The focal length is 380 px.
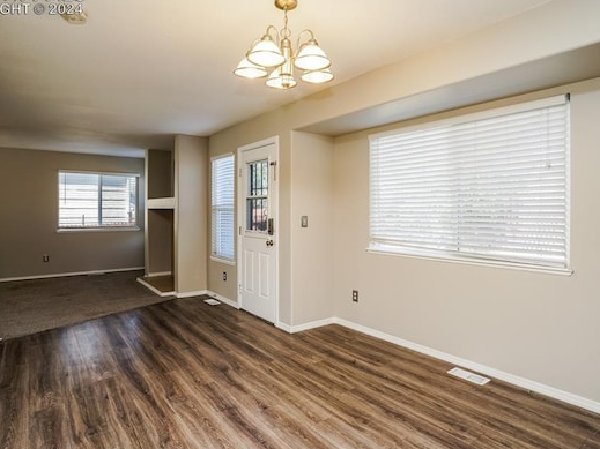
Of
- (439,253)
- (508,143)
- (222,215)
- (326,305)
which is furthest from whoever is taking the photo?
(222,215)

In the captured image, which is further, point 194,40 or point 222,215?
point 222,215

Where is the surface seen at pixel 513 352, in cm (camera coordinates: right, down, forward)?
(159, 95, 280)

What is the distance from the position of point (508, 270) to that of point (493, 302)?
0.93 ft

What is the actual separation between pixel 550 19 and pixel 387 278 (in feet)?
8.01

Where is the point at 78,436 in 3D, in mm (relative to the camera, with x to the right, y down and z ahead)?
(-1272, 1221, 2240)

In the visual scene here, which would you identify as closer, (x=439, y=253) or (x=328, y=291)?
(x=439, y=253)

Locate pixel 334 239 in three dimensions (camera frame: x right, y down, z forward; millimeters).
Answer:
(403, 172, 4363)

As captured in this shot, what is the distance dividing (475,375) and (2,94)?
5.07m

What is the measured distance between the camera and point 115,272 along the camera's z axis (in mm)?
8040

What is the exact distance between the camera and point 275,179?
4282 mm

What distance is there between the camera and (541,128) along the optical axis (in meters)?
2.64

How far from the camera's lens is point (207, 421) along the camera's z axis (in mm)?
2383

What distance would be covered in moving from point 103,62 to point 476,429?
3642mm

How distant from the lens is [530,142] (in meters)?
2.70

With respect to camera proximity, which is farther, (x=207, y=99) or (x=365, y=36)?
(x=207, y=99)

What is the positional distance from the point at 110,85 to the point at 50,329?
2.72 meters

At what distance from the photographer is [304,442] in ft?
7.05

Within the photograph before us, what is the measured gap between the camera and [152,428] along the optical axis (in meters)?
2.31

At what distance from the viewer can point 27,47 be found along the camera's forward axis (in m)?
2.75

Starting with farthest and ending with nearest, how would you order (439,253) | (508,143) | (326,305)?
1. (326,305)
2. (439,253)
3. (508,143)

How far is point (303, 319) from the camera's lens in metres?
4.15

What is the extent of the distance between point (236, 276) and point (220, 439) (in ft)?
9.93
